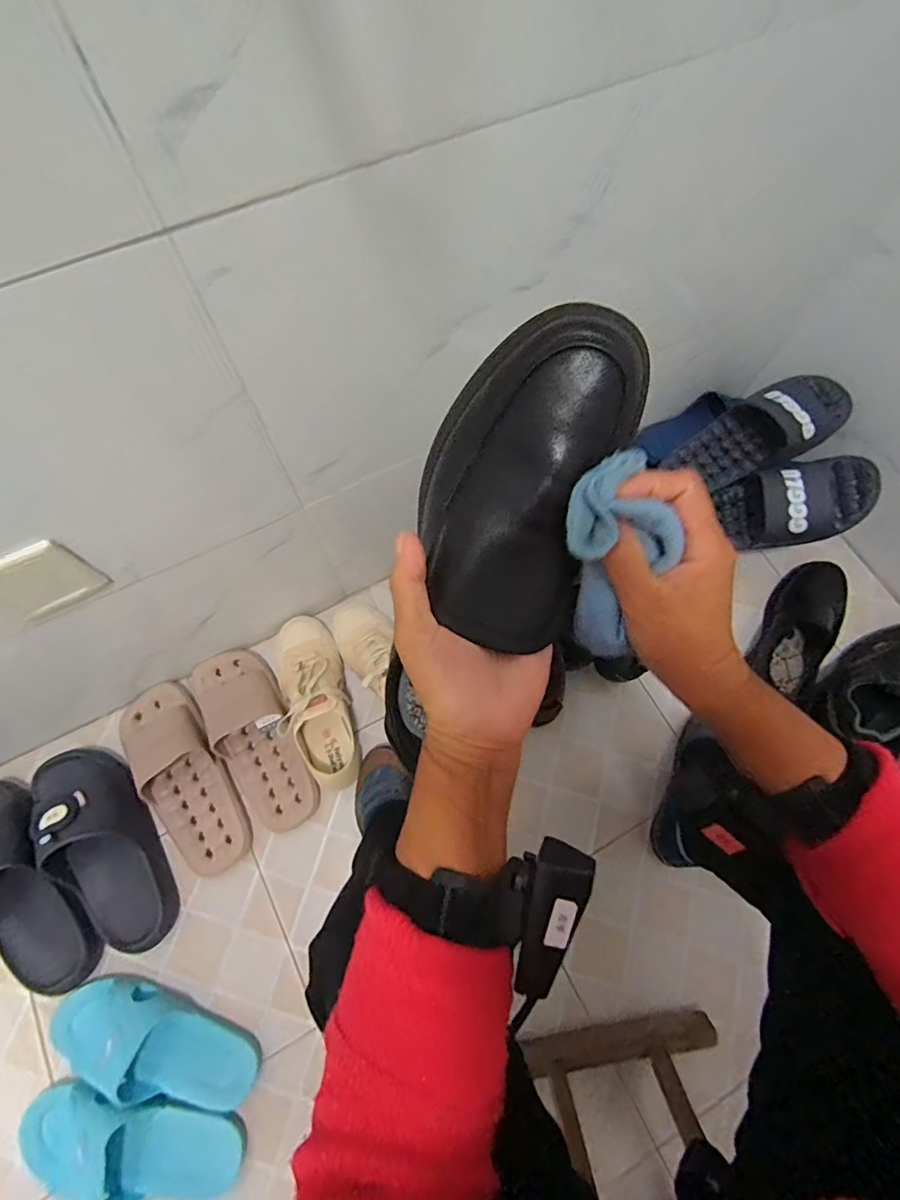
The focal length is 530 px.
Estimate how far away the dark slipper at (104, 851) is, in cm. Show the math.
Edge pixels: (54, 756), (148, 951)
Actual size parallel to the image plane ≈ 27.6 cm
Size in pixels = √((148 - 54)² + (951 - 756)²) = 216 px
Distance from the camera = focal length × actual size / size in pixels = 530 × 27.6 / 216 = 67.7 cm
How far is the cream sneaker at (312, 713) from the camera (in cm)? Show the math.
Edge pixels: (298, 617), (338, 790)
Actual size parallel to the image plane ≈ 25.1 cm
Size in pixels = √((338 - 298)² + (790 - 617)²) = 178 px
Distance from the camera = focal length × actual size / size in pixels = 530 × 25.1 / 178 = 74.7 cm
